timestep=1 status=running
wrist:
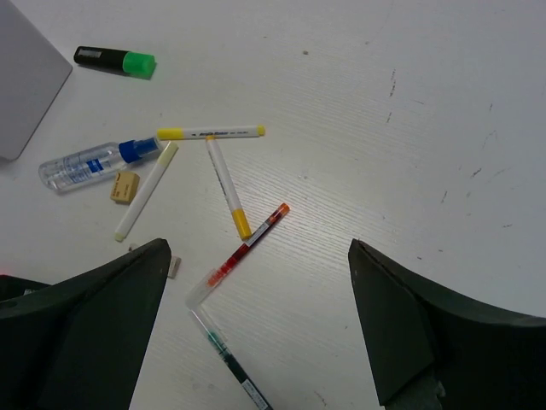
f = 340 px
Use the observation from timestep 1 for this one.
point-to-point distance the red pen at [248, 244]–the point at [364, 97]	21.0 centimeters
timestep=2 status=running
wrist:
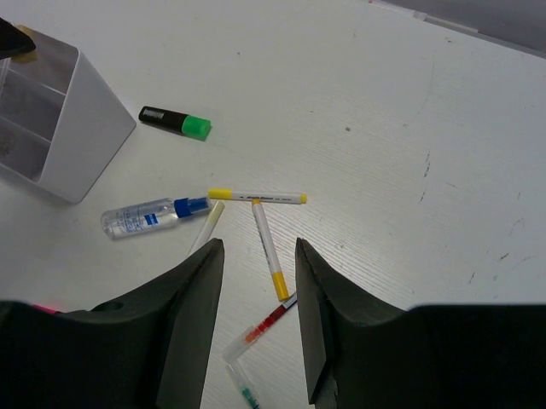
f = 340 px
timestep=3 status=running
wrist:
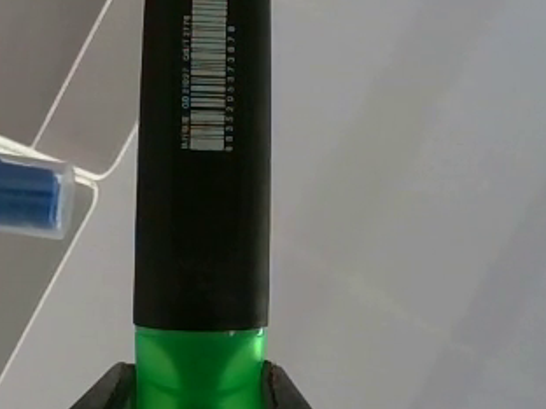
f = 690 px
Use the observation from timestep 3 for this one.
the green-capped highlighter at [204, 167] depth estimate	13.3 centimeters
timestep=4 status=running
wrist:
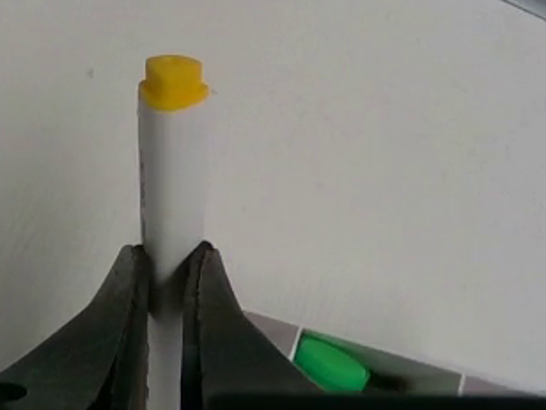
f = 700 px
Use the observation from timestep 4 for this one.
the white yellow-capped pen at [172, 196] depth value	12.7 centimeters
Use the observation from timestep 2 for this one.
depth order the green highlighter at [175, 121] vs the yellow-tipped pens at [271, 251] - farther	the green highlighter
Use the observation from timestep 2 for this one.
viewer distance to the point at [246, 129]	45.4 centimeters
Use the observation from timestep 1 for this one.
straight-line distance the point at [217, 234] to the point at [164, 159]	10.6 centimeters
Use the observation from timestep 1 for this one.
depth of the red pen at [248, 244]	33.7 centimeters
